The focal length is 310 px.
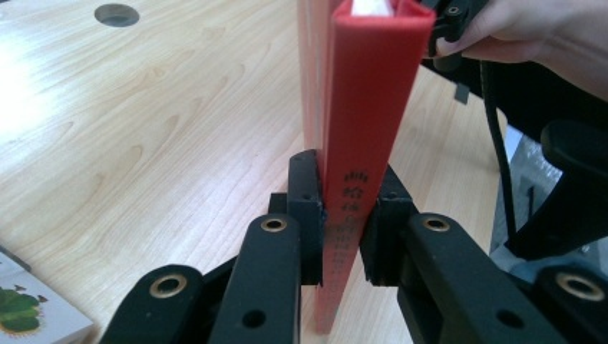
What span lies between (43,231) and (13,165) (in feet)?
0.224

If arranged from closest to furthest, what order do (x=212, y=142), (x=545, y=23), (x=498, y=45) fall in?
(x=545, y=23) < (x=498, y=45) < (x=212, y=142)

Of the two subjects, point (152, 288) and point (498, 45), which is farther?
point (498, 45)

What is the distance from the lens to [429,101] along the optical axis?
450mm

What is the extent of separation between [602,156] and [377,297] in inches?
11.64

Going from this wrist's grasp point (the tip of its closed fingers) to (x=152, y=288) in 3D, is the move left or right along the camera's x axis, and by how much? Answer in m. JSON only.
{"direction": "left", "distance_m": 0.039}

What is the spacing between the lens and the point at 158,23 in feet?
1.297

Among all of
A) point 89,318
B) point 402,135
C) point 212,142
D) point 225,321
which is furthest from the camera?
point 402,135

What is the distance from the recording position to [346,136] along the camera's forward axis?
0.065m

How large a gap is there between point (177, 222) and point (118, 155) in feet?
0.285

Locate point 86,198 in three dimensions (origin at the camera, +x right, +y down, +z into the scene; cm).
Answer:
(-17.8, 2.2, 25.3)

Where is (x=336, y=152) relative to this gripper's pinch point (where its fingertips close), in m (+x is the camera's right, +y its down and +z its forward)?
(-0.003, -0.006, -0.043)

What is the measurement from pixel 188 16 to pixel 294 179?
41.9cm

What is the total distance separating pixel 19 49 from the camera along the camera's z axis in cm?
31.8

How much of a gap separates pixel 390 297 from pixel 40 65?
1.341 feet

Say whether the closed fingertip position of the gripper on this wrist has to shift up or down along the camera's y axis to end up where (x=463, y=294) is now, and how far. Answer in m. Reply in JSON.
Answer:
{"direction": "down", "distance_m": 0.019}

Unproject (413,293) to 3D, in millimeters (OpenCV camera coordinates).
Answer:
(28, 31, 78)

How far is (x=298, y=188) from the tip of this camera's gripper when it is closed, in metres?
0.027

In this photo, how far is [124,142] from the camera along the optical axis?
0.290 metres

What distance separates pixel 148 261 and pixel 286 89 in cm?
24.8

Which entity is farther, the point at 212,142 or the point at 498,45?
the point at 212,142

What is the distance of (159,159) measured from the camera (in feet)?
0.951

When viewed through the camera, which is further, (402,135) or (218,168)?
(402,135)

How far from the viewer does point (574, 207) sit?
0.363m

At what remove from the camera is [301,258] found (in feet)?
0.277

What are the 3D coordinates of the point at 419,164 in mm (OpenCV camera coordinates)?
(138, -9, 373)

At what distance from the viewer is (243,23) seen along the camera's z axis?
440mm
